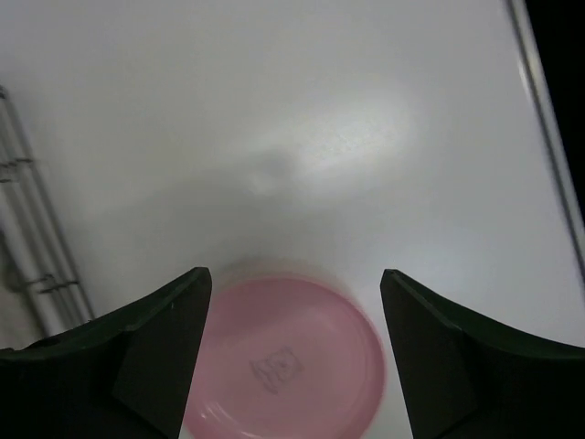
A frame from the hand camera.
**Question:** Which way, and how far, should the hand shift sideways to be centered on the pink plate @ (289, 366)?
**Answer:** 0.6 centimetres to the left.

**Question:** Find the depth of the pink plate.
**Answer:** 34.8 centimetres.

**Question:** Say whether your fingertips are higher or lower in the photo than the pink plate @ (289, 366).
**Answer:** Higher.

